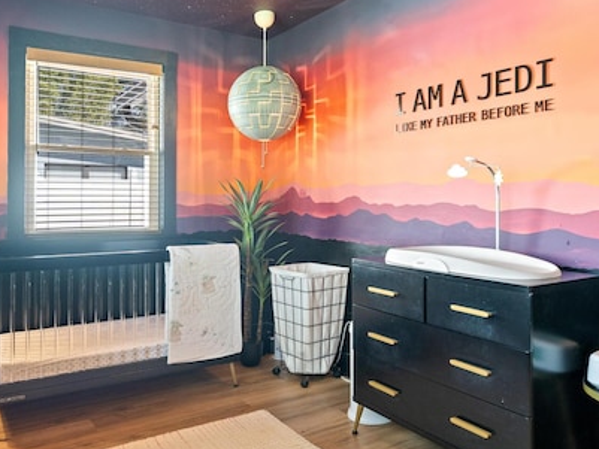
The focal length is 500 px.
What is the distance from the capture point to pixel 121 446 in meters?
2.30

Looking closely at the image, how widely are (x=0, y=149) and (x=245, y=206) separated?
5.15ft

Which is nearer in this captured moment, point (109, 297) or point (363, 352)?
point (363, 352)

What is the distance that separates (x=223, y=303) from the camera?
2.92m

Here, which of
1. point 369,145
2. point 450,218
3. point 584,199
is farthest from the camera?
point 369,145

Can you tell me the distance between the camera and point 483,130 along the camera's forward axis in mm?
2463

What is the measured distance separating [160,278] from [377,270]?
1.63 meters

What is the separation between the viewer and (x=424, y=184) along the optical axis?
2.75 meters

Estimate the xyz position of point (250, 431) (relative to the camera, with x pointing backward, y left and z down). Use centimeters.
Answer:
(-247, 24, 100)

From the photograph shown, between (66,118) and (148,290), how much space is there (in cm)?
124

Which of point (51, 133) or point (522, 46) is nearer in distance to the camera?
point (522, 46)

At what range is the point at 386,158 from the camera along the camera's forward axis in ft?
9.76

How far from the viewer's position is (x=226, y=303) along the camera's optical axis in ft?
9.62

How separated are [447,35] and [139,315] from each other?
244 centimetres

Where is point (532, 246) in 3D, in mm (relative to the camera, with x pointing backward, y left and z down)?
(-2280, -1014, 93)

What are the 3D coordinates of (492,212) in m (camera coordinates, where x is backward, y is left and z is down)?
(-2.43, -0.90, -0.06)

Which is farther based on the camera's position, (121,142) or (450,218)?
(121,142)

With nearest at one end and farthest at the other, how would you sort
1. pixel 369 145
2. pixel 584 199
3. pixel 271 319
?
1. pixel 584 199
2. pixel 369 145
3. pixel 271 319

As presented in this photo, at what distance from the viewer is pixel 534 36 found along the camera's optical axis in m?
2.24

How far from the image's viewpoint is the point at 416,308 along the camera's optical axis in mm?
2185

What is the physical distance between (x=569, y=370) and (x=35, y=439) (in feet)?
7.65

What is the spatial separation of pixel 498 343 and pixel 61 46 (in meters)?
2.94

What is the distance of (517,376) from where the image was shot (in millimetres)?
1841
